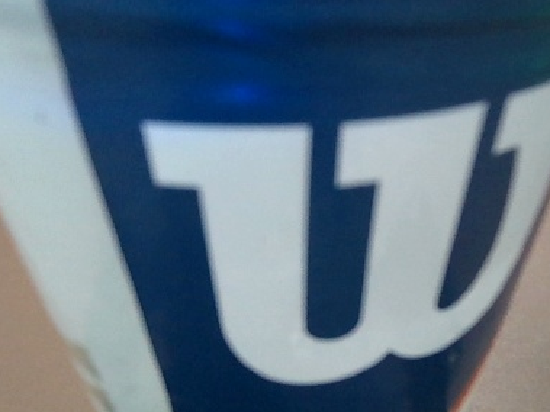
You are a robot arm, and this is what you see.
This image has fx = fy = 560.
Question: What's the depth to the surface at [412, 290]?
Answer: 68 mm.

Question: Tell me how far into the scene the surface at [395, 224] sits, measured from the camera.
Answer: 63 mm.

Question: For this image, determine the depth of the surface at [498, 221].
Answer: 69 mm.

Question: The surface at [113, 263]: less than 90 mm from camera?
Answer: Yes.

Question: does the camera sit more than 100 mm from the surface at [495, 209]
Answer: No.

